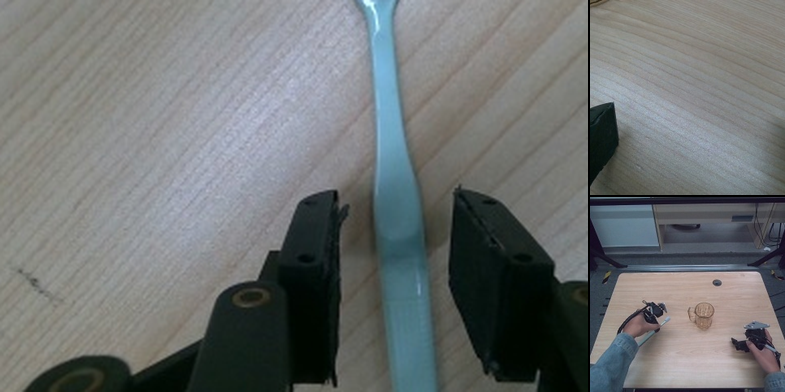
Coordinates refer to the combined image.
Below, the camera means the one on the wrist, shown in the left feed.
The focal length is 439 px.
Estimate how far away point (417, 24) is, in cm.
10.7
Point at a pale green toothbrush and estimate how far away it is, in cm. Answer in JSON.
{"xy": [399, 211], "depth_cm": 11.3}
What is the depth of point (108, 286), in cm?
12.6
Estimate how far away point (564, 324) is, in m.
0.064
